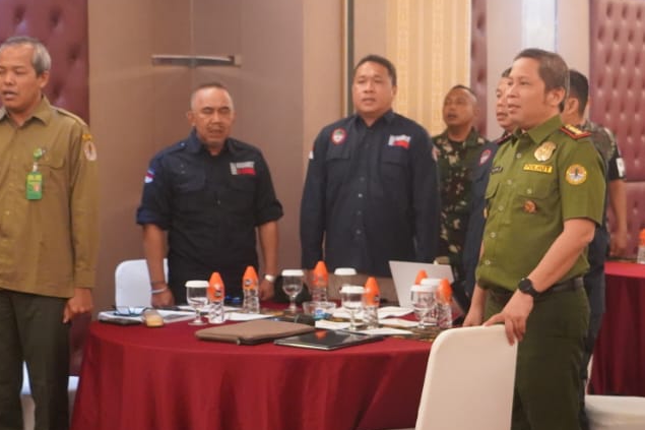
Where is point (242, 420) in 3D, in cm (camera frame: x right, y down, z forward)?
(-24, 62, 396)

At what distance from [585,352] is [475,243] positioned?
84cm

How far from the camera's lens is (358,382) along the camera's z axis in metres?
3.94

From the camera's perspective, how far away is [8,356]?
4.77m

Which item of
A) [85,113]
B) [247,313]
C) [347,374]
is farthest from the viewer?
[85,113]

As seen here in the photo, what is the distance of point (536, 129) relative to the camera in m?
3.95

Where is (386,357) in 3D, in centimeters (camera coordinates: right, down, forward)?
(19, 43, 395)

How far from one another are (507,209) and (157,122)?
3.05m

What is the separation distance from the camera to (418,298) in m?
4.41

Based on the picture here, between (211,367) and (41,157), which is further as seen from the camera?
(41,157)

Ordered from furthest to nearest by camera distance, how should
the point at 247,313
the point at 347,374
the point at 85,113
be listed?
the point at 85,113 > the point at 247,313 > the point at 347,374

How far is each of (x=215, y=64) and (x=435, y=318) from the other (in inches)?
102

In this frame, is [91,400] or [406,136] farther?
[406,136]

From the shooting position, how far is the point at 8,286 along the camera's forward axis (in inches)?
184

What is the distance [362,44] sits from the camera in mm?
6566

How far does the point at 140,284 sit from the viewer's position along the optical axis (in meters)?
5.39

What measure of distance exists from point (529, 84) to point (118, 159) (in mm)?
3073

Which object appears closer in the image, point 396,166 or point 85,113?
point 396,166

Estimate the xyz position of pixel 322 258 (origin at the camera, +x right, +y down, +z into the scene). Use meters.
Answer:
(0.00, 0.19, 5.62)

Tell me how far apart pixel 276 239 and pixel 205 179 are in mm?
387

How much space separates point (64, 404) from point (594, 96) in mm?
5051

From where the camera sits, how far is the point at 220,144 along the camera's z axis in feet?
17.4

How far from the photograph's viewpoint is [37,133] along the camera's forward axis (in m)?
4.75
